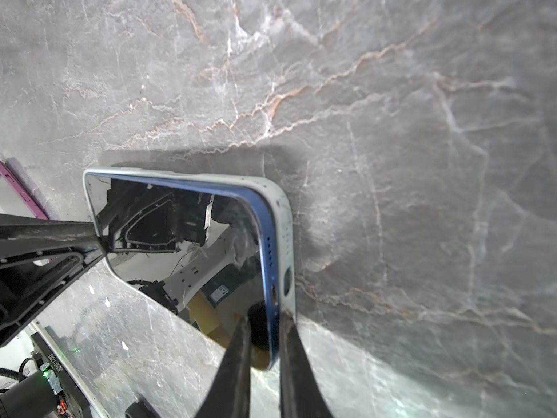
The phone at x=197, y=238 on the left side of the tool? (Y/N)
Y.
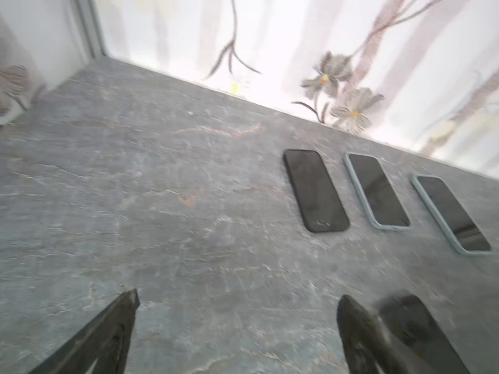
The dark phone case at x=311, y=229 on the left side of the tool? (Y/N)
N.
